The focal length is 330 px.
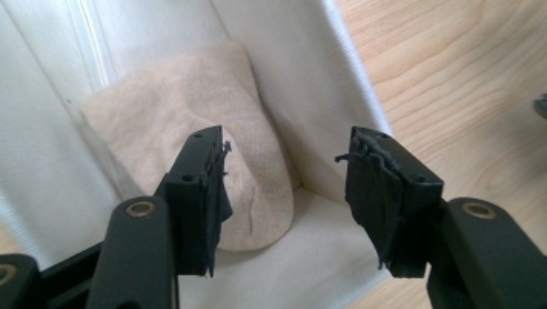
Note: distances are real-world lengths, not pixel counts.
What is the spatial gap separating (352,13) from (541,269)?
19.6 centimetres

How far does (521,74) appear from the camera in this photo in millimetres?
274

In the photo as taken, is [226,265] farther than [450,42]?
No

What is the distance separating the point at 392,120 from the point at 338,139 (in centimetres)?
10.9

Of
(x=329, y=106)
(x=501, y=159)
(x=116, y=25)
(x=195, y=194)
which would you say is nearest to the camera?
(x=195, y=194)

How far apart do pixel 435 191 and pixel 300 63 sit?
0.255ft

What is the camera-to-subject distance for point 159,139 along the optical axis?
137 mm

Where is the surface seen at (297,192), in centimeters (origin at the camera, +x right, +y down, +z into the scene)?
(1.3, 2.2, 19.1)

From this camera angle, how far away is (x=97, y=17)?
0.163m

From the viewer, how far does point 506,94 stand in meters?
0.269

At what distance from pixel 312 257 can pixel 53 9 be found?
16.9 cm

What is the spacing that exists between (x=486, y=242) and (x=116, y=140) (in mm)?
130

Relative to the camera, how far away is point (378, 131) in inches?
3.91

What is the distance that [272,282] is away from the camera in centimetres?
12.7

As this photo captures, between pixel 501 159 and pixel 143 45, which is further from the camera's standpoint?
pixel 501 159

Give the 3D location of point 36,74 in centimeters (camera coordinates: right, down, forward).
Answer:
(-11.3, -3.8, 14.9)

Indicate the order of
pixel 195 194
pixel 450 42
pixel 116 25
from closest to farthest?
pixel 195 194 < pixel 116 25 < pixel 450 42

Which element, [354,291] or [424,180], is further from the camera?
[354,291]

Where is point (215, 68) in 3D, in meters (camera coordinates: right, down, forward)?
(-0.027, -0.040, 0.151)

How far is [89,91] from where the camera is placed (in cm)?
16.3

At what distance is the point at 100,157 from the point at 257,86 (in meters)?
0.092

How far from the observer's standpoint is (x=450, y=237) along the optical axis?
7.0cm

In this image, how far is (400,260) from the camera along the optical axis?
82 mm
